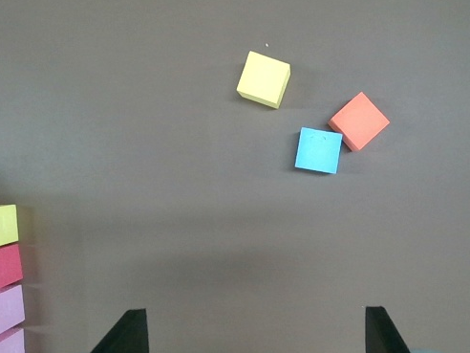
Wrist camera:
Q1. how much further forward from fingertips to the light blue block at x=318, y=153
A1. 38.4 centimetres

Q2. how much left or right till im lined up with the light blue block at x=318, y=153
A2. 6.9 centimetres to the right

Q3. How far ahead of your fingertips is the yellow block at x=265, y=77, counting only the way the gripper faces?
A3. 39.4 centimetres

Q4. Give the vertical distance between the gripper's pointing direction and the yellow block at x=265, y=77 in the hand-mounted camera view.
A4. 16.4 centimetres up

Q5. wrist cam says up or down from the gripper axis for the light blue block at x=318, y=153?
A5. Up

